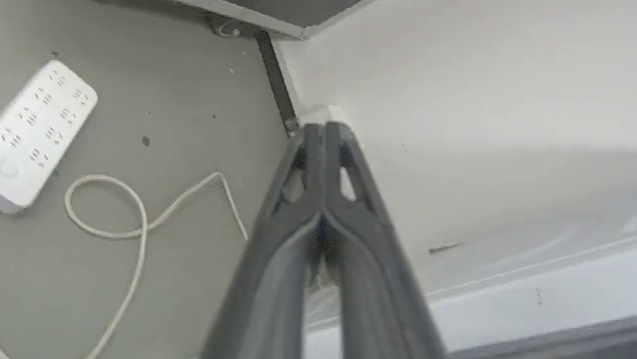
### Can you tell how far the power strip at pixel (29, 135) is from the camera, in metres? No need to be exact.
Around 0.66 metres

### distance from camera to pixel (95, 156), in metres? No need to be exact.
Around 0.77 metres

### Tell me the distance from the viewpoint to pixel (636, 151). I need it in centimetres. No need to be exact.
Around 96 centimetres

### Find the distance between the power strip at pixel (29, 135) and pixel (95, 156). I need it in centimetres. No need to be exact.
Around 12 centimetres

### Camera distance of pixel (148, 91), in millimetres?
Around 903 millimetres

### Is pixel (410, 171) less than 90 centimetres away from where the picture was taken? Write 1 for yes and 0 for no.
0

